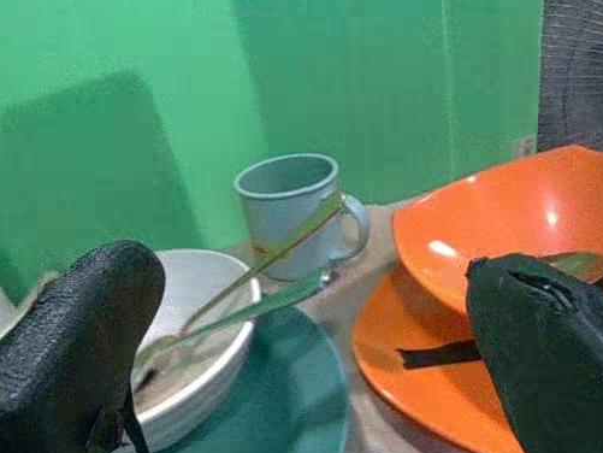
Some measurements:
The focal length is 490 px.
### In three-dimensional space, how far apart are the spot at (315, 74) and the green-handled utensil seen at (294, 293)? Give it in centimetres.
I get 23.4 cm.

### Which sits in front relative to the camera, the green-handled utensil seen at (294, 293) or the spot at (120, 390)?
The spot at (120, 390) is nearer the lens.

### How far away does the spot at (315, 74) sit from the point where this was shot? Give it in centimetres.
The camera is 39.9 cm from the spot at (315, 74).

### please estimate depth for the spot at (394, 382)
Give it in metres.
The spot at (394, 382) sits about 0.261 m away.

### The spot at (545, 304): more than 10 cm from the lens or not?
nope

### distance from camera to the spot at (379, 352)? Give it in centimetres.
About 28.1 cm.

